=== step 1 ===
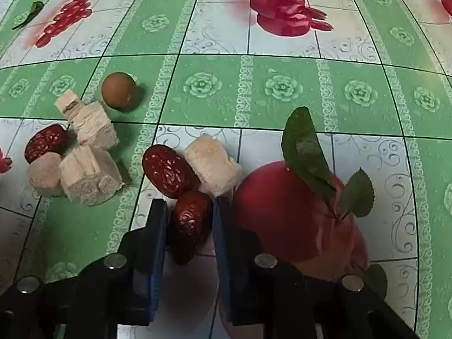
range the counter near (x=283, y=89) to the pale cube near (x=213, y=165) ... 6.8 cm
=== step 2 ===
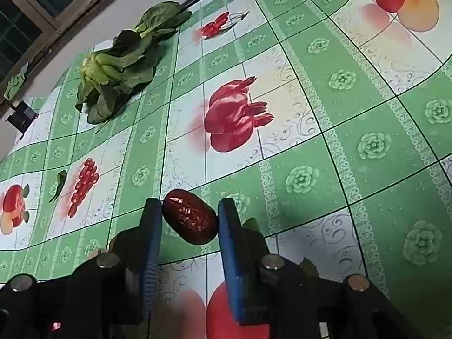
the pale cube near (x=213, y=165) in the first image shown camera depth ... 12.1 cm
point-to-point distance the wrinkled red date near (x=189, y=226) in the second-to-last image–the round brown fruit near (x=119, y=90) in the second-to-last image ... 8.3 cm
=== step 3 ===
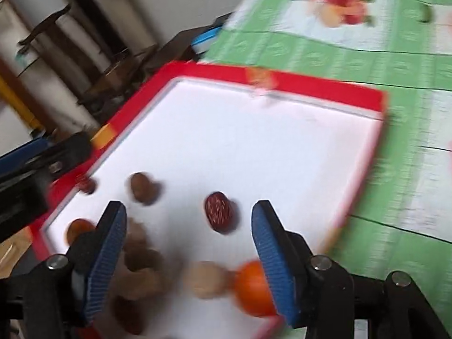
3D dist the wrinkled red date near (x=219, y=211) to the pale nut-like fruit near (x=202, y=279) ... 4.7 cm
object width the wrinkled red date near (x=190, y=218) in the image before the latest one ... 1.8 cm
